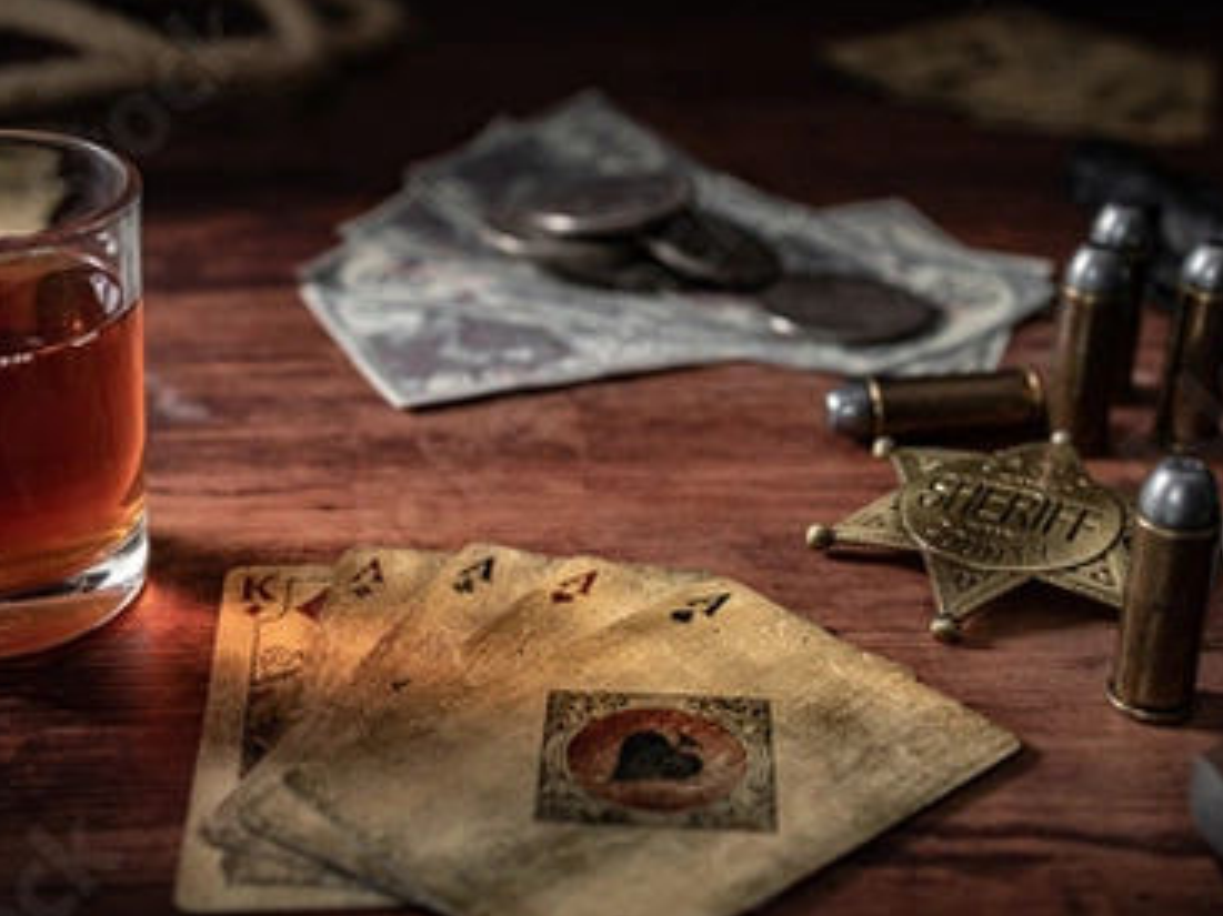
- Next, the distance between the star badge near (994, 524) and pixel (924, 887). No need to be exact. Write numbers in words.
- Nine centimetres.
- Pixel (221, 271) or the star badge: which one is farther away from the camera?
- Pixel (221, 271).
- From this vantage point, how far off is pixel (788, 294)? No need to be exact. Write numbers in words.
- Fifty-seven centimetres.
- If I'm looking through this camera, how far away is pixel (384, 344)? No need to be exact. Write numbers in words.
- Fifty-five centimetres.
- is pixel (924, 887) closer than 90 centimetres to the camera
- Yes.
- Give the 3D distance separating pixel (788, 294) and pixel (384, 344). No need to be exact. Write numbers in words.
- Eight centimetres.
